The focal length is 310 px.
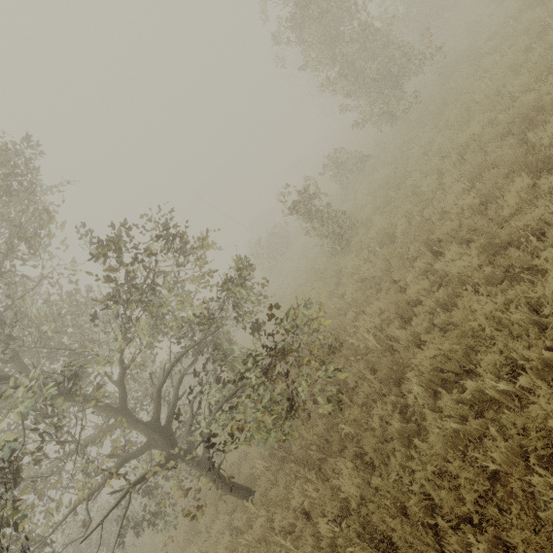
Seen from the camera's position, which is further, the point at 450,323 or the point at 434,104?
the point at 434,104

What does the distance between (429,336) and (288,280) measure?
12.0 meters

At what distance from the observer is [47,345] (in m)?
8.25

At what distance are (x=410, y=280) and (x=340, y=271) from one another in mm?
4917

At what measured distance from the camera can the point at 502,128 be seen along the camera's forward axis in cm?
689

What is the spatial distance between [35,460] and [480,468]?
566 cm

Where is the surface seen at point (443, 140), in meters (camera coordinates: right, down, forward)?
(4.95, -4.04, 9.32)

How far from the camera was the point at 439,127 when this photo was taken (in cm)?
970

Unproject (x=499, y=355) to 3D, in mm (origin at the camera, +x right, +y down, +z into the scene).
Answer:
(2810, 992, 3991)

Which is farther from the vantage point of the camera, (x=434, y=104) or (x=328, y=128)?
(x=328, y=128)

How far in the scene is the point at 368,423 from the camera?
5285 mm

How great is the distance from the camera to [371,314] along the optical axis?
7.30 metres

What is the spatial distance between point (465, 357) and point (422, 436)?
132cm

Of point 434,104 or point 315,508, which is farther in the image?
point 434,104

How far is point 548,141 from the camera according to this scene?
5.06 metres

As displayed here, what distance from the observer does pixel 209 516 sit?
8.45m

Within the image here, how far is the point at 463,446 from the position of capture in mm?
4024

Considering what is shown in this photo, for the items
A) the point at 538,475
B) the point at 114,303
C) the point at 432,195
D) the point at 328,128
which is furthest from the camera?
the point at 328,128

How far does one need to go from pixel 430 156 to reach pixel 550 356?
7833 millimetres

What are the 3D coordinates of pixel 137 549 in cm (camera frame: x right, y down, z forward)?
(-584, 1145, 1295)

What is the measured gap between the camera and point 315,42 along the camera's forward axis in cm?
1150

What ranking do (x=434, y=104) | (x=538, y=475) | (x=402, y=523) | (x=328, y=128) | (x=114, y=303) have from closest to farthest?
(x=538, y=475)
(x=402, y=523)
(x=114, y=303)
(x=434, y=104)
(x=328, y=128)

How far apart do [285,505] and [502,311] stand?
537 cm
